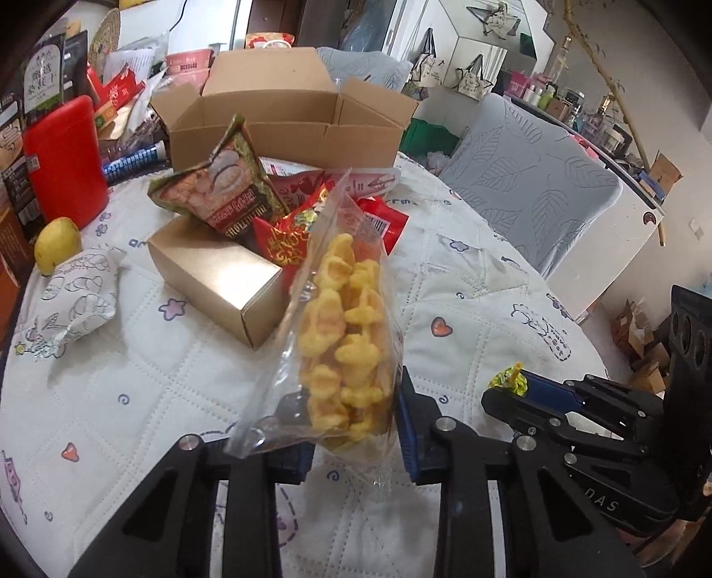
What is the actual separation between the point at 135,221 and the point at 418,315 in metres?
0.285

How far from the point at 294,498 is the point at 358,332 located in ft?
0.335

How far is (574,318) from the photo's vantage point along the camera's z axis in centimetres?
124.1

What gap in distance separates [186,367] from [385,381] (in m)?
0.125

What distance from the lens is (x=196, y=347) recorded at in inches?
5.86

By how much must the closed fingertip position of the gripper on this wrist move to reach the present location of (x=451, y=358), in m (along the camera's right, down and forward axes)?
(0.068, 0.006, 0.050)

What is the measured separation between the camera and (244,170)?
0.135 metres

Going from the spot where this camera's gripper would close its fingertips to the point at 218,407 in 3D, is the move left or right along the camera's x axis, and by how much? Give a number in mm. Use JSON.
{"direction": "left", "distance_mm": 76}

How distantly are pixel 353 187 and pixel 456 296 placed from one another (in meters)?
0.126

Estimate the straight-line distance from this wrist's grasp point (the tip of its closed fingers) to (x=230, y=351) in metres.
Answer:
0.079

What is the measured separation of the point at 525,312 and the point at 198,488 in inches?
10.53

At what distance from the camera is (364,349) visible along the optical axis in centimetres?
7.6

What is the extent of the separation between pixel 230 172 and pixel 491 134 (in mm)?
695

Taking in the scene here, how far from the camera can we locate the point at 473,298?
0.753 feet

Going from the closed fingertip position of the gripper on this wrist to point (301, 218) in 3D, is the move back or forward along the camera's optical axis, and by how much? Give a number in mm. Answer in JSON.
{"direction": "forward", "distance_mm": 28}

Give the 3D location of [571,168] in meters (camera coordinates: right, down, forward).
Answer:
(0.514, -0.316, 0.439)

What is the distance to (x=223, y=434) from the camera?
0.123 m

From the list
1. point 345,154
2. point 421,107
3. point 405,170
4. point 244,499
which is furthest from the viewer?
point 421,107

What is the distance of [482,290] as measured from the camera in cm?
23.8

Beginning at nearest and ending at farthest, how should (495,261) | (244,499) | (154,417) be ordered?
(244,499) → (154,417) → (495,261)

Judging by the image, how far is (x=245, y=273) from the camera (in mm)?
139

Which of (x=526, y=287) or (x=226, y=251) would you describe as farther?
(x=526, y=287)

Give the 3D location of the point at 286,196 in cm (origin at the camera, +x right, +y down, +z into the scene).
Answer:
(-5.0, -7.7, 18.5)

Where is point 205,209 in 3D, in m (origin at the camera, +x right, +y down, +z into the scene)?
(-0.087, -0.053, 0.135)

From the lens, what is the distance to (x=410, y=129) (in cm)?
185.9

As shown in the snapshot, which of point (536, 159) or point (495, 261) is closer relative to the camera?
point (495, 261)

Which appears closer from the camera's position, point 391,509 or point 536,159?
point 391,509
